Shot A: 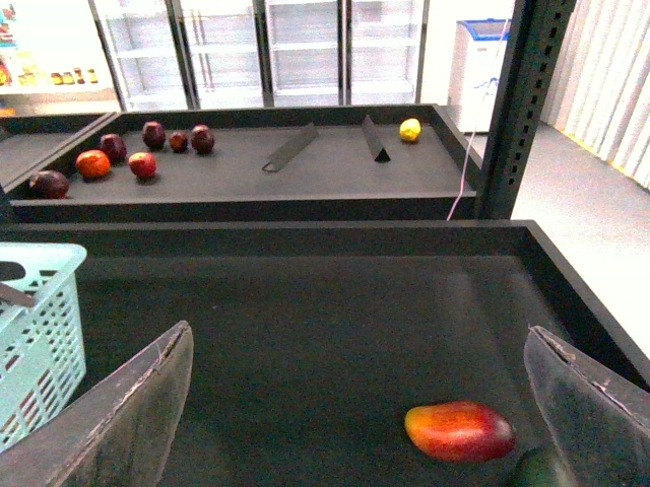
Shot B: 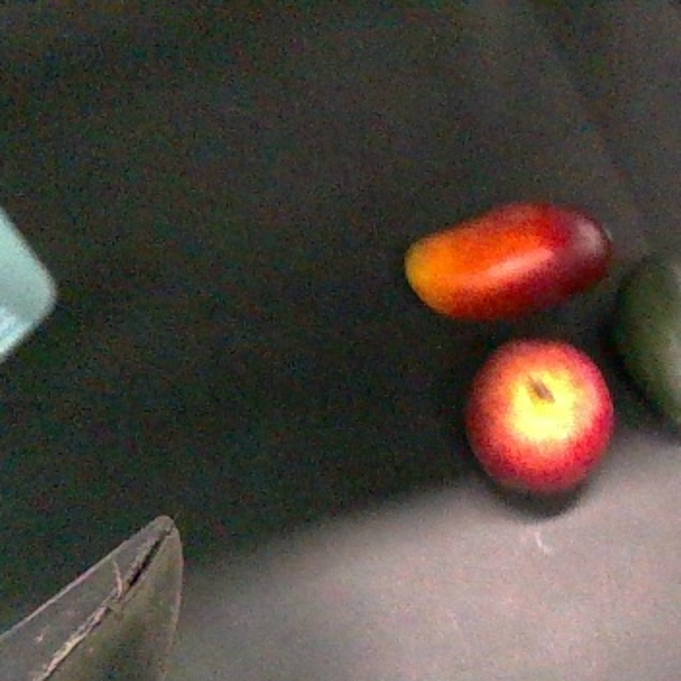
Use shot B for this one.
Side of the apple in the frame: right.
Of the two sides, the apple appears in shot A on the left.
